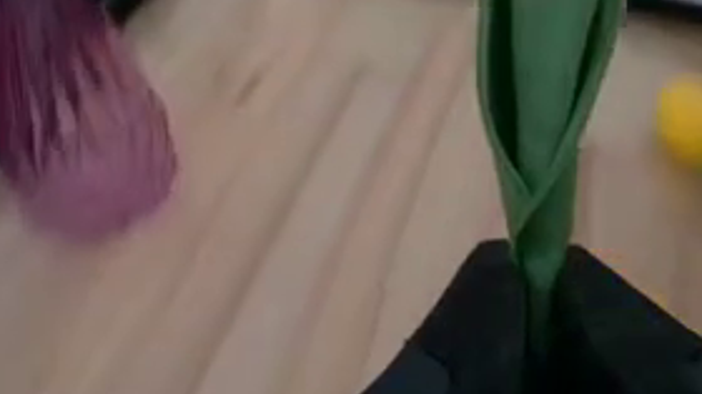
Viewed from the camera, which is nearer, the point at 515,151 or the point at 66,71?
the point at 515,151

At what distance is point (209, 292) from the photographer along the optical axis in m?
0.338

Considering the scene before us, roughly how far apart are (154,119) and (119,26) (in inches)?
5.40

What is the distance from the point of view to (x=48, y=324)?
33.0cm

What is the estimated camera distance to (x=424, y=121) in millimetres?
399

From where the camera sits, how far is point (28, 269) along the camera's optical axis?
1.140ft

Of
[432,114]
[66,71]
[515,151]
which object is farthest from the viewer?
[432,114]

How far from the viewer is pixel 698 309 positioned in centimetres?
32.3

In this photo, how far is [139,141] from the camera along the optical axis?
328 mm

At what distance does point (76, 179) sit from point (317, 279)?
99 mm

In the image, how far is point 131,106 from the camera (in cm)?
32.1

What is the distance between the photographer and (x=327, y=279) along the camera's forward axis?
34.0 centimetres

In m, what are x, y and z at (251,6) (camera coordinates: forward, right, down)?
(0.463, -0.054, -0.107)

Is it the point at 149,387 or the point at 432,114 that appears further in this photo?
the point at 432,114

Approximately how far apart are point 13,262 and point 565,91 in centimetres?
30.2

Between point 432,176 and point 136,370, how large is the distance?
0.149 metres

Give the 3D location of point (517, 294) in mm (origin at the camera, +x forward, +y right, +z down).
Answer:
(86, 18, 10)

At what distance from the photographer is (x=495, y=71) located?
10.1 centimetres

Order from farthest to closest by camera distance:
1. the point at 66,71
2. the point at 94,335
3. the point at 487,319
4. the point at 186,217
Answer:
1. the point at 186,217
2. the point at 94,335
3. the point at 66,71
4. the point at 487,319

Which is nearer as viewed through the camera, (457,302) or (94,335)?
(457,302)

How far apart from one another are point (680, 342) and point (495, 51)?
44 mm

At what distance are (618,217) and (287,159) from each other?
0.507ft

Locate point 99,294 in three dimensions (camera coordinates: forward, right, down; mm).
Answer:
(339, -97, 38)
